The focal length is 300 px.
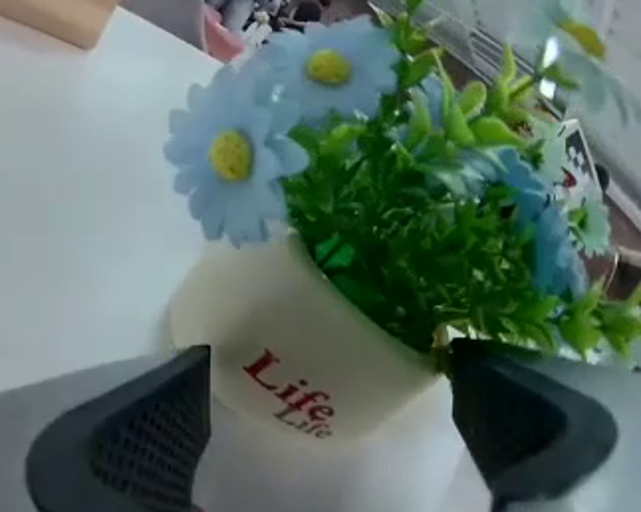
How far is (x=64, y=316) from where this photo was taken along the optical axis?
0.094 metres

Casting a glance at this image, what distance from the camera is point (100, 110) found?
167mm

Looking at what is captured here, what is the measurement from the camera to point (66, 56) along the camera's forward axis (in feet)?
0.522

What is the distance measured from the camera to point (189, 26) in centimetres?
79.1

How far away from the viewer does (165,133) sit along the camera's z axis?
8.33 inches

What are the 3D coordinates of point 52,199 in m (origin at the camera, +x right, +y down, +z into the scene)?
(-0.124, -0.021, 0.112)

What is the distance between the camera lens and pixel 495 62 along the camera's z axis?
3460mm

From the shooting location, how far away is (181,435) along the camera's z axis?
0.241 ft

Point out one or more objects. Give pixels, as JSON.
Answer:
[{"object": "pot", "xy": [310, 380]}]

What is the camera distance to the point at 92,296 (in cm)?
10.7

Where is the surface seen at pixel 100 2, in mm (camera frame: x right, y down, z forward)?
(-181, -191, 155)
